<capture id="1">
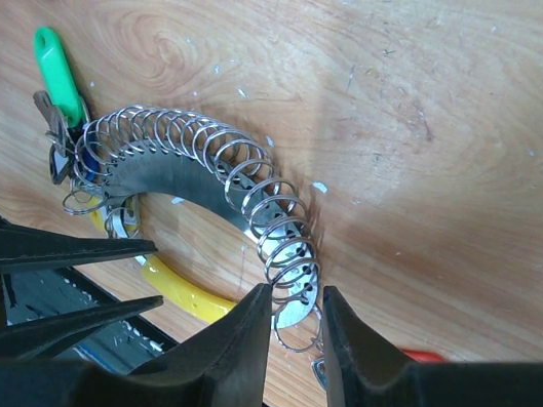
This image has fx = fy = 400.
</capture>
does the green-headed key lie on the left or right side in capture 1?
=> left
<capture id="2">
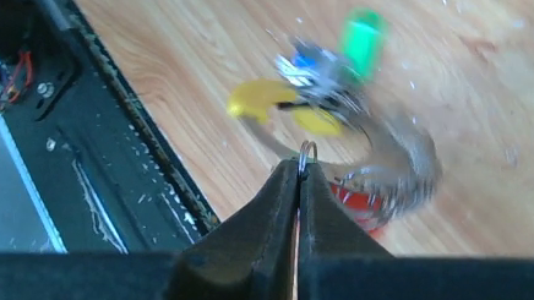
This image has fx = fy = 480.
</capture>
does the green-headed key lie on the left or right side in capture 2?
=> right
